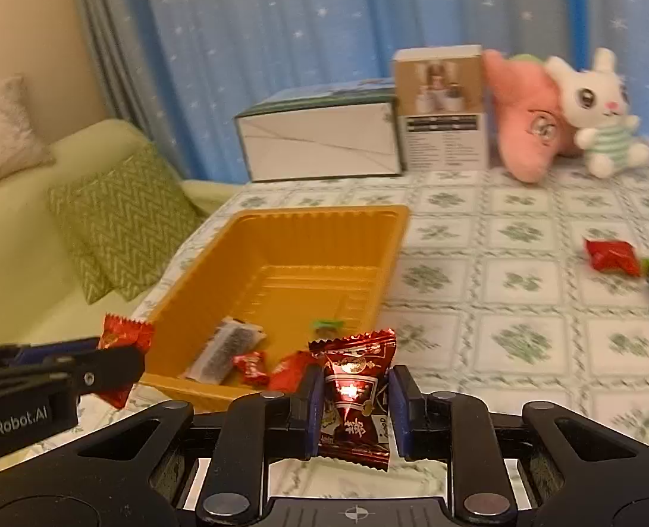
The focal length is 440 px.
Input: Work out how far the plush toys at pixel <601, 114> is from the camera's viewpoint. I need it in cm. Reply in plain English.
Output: It's 50.9 centimetres away.
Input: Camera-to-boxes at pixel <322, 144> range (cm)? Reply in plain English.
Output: Roughly 69.5 centimetres.
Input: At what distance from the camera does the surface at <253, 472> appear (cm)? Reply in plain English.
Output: Depth: 6.5 centimetres.
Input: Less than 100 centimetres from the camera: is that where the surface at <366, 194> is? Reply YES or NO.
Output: YES.
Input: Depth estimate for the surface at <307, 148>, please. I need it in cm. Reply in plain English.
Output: Approximately 70.9 centimetres.
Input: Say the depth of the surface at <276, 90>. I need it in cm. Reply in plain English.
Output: It's roughly 113.8 centimetres from the lens.
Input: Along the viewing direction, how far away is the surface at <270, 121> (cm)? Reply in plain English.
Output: 70.3 centimetres, roughly.
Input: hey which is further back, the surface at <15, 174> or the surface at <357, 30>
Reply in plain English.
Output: The surface at <15, 174> is further.
